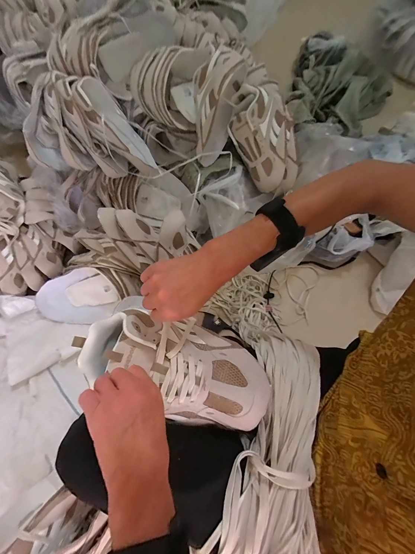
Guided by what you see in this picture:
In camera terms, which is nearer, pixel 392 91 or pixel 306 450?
pixel 306 450

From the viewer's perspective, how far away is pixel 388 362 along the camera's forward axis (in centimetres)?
28.5

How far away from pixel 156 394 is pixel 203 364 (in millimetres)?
90

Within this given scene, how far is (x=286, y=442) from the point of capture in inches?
11.70

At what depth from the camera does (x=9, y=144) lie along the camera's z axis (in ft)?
2.874

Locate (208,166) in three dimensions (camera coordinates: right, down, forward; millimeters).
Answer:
(3, -332, 699)

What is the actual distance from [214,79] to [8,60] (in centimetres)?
61.5

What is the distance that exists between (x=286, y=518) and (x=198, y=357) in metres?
0.204

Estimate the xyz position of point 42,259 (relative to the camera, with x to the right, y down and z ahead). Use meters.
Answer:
(-0.487, -0.052, 0.687)

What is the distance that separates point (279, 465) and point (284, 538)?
2.59 inches

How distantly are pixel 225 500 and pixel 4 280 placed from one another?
0.772m

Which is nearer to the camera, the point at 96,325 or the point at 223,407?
the point at 223,407

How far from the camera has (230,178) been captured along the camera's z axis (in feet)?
2.052

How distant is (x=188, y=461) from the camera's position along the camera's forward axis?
0.955 ft

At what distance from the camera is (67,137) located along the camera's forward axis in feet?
1.934

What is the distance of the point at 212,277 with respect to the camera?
26.3 centimetres

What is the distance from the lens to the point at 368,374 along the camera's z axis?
0.304 metres

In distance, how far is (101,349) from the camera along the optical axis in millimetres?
344

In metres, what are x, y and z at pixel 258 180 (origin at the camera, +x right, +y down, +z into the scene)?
(0.153, -0.288, 0.695)

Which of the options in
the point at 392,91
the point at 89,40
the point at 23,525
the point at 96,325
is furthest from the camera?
the point at 392,91

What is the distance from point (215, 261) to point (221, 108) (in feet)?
1.907

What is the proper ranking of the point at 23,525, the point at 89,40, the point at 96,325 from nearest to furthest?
the point at 96,325
the point at 23,525
the point at 89,40

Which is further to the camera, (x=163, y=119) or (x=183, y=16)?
(x=183, y=16)
